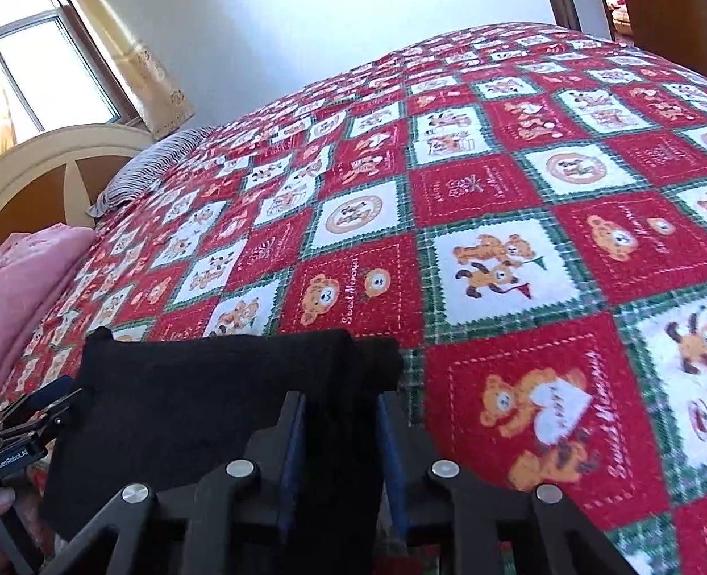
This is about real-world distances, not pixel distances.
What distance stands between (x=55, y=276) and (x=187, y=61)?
6.263 feet

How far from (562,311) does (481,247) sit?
7.1 centimetres

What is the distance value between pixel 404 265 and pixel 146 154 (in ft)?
4.75

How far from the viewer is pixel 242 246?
0.36 meters

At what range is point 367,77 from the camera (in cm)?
86.6

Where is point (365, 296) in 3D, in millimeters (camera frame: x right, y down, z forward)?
(8, 6, 216)

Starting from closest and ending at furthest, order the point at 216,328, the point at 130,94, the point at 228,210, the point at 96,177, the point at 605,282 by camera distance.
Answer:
the point at 605,282 < the point at 216,328 < the point at 228,210 < the point at 96,177 < the point at 130,94

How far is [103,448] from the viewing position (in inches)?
6.74

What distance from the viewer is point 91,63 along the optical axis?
4.105ft

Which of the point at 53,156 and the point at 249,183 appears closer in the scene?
the point at 249,183

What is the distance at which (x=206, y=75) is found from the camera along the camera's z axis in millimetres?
1904

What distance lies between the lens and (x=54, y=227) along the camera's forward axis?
77.1cm

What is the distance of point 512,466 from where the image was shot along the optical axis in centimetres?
11.3

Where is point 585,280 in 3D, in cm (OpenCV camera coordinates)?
(12.3, -0.6, 15.8)

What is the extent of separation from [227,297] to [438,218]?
18.9 centimetres

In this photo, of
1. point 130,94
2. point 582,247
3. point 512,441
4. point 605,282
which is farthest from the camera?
point 130,94

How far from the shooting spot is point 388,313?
0.652 feet

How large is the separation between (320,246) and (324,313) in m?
0.08

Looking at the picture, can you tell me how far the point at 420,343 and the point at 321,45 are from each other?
224.4 cm

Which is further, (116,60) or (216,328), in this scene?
(116,60)

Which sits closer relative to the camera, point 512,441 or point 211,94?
point 512,441

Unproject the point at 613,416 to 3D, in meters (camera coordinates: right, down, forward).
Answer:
(0.105, 0.049, 0.105)

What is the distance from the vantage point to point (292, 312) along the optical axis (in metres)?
0.23
